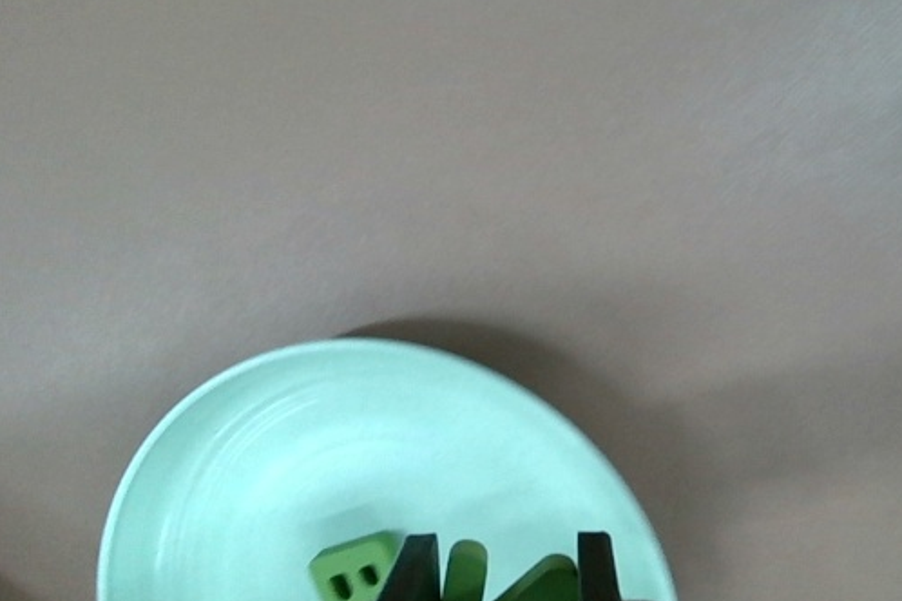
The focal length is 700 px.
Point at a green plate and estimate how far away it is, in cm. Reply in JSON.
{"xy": [314, 446], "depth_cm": 23.0}
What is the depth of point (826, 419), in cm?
21.1
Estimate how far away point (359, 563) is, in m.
0.229
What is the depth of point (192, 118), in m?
0.222
